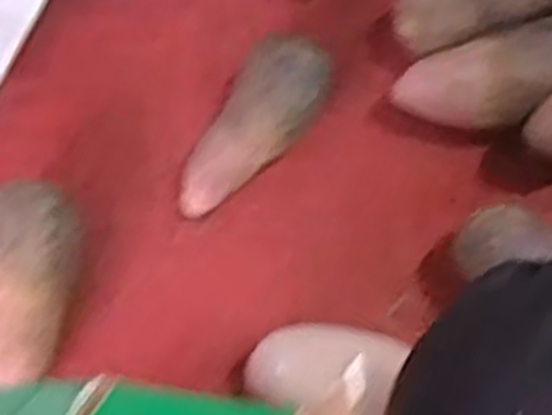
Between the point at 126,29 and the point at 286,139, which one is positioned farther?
the point at 126,29

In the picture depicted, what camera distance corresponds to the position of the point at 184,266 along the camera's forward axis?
2.415ft

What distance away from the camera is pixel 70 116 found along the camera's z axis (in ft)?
2.657

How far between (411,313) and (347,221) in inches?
4.24

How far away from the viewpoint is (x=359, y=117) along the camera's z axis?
0.765m

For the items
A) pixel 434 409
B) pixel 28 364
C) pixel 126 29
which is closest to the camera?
pixel 434 409

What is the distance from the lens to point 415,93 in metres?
0.732

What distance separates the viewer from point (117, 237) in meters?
0.730

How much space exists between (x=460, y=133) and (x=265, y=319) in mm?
211

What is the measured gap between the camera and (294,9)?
2.843 feet

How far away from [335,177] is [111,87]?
20.3cm

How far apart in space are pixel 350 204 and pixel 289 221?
1.97 inches

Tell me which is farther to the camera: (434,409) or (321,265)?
(321,265)

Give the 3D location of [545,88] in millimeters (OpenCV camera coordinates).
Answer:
(199, -88, 704)

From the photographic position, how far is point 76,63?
0.819m

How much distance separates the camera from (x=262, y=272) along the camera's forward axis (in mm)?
750

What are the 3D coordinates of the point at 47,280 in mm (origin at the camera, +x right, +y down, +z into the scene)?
(-158, 52, 692)

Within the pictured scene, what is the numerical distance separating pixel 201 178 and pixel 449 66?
8.02 inches

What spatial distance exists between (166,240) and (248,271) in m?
0.066

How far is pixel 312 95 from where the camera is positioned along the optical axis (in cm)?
73.6

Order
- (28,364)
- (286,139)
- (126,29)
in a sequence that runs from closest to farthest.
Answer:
1. (28,364)
2. (286,139)
3. (126,29)

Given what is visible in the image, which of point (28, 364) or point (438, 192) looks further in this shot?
point (438, 192)

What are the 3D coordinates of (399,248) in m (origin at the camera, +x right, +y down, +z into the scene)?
(0.098, 0.033, 0.758)
